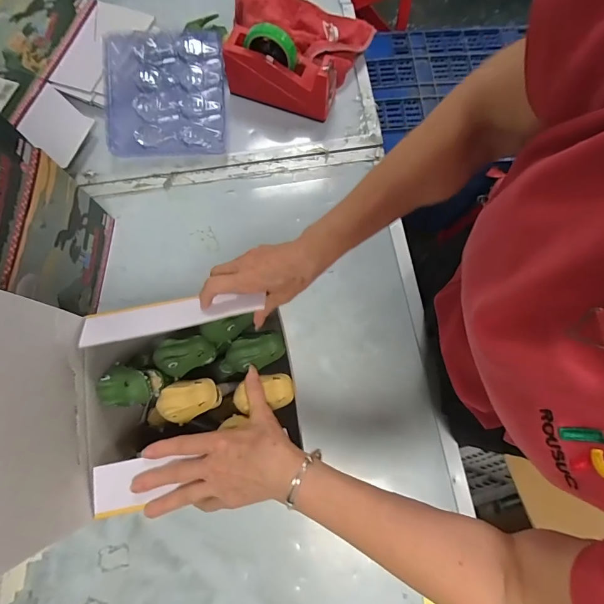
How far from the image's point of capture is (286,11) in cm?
73.5

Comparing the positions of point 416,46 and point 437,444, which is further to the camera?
point 416,46

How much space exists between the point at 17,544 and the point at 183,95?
70.3 cm

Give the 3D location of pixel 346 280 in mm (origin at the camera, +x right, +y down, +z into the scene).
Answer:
(79, -39, 654)

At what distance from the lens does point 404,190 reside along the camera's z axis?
1.163ft

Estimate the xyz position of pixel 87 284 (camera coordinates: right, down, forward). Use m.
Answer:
(-0.345, -0.028, 0.589)

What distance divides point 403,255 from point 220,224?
332 millimetres

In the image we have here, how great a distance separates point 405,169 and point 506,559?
0.32m

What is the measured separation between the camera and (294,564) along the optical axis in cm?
55.2

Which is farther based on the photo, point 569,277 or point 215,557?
point 215,557

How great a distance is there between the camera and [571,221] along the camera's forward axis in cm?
20.4

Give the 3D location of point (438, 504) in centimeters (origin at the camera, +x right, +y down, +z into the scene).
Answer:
(20.6, 30.4, 55.1)

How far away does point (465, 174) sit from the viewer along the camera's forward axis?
0.34 meters

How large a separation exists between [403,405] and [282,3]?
0.80 metres

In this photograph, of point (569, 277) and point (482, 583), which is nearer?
point (569, 277)

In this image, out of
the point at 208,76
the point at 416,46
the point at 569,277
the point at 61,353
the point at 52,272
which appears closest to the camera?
the point at 569,277

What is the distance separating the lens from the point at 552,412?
0.729ft

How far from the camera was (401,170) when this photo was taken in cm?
34.5

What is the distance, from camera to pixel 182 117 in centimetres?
67.6

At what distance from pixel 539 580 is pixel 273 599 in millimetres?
427

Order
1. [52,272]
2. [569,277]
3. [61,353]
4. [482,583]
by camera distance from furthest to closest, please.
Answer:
[52,272], [61,353], [482,583], [569,277]

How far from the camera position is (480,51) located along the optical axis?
108.2cm

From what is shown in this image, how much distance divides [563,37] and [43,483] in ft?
1.66
